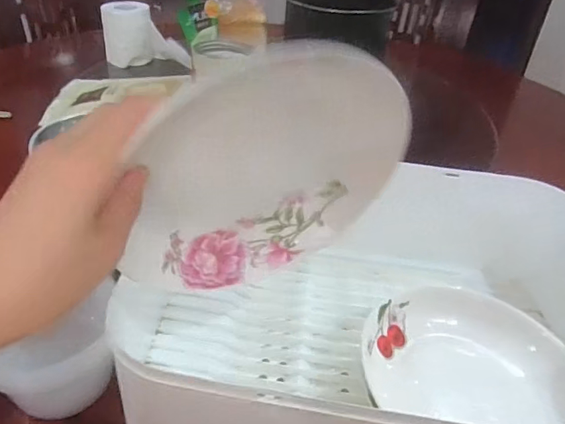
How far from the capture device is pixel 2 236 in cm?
20.4

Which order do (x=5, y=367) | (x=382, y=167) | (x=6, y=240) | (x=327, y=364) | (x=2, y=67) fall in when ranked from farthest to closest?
(x=2, y=67), (x=327, y=364), (x=5, y=367), (x=382, y=167), (x=6, y=240)

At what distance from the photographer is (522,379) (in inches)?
16.38

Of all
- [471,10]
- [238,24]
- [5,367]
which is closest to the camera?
[5,367]

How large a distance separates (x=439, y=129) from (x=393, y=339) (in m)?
1.081

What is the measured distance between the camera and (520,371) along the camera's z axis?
41.8cm

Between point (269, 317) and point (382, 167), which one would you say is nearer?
point (382, 167)

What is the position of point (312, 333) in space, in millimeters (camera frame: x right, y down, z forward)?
(29, 117, 477)

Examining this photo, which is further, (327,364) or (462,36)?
(462,36)

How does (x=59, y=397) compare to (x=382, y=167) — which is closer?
(x=382, y=167)

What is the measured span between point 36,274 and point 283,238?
20.6 cm

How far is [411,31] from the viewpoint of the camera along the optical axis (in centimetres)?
144.5

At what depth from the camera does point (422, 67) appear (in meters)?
1.411

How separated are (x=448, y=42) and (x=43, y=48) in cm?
115.2

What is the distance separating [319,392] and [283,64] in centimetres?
29.1

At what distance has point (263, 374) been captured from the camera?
0.435m

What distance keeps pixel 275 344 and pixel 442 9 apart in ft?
4.095

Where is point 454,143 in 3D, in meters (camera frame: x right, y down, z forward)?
(0.469, -0.189, 1.374)

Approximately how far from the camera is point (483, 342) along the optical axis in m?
0.435

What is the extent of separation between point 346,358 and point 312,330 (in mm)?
42

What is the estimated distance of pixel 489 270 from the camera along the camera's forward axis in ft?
1.823

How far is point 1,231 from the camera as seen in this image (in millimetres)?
206

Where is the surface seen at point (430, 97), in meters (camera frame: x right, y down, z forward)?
(0.413, -0.322, 1.391)
